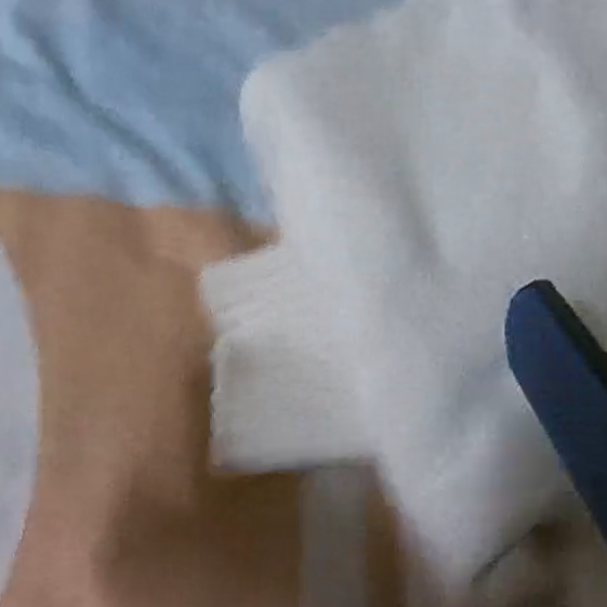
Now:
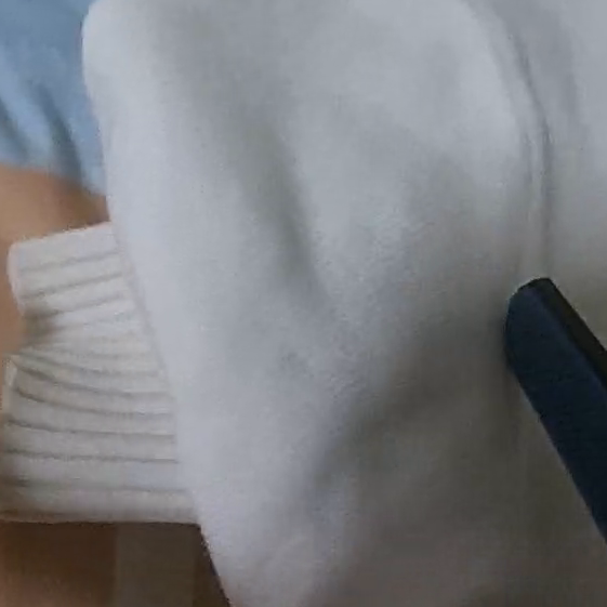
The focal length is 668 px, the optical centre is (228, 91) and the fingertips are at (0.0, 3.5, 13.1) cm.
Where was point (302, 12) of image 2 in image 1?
[409, 70]
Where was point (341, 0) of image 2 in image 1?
[439, 57]
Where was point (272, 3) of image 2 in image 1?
[385, 66]
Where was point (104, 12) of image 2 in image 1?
[257, 85]
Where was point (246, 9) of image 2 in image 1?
[367, 72]
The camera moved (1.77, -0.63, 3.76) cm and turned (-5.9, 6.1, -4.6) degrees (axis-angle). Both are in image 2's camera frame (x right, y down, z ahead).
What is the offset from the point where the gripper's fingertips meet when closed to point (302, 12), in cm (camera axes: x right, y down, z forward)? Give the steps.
In image 1: (409, 70)
Lens distortion: too large to triangulate
Depth by eye: about 15.1 cm
Right of the camera = (x - centre x) * depth / focal length = (302 - 228) * 15.1 / 668 = 1.7 cm
Down from the camera = (y - centre y) * depth / focal length = (12 - 91) * 15.1 / 668 = -1.8 cm
Offset = (right, down, depth) - fingertips = (1.7, -1.8, 15.1) - (0.0, 3.5, 13.1) = (1.7, -5.3, 2.0) cm
If I closed now, would that point be between the fingertips? no
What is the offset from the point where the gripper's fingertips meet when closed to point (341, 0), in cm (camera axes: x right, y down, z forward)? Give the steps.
In image 1: (439, 57)
Lens distortion: too large to triangulate
Depth by eye: about 15.6 cm
Right of the camera = (x - centre x) * depth / focal length = (341 - 228) * 15.6 / 668 = 2.6 cm
Down from the camera = (y - centre y) * depth / focal length = (0 - 91) * 15.6 / 668 = -2.1 cm
Offset = (right, down, depth) - fingertips = (2.6, -2.1, 15.6) - (0.0, 3.5, 13.1) = (2.6, -5.6, 2.5) cm
If I closed now, would that point be between the fingertips? no
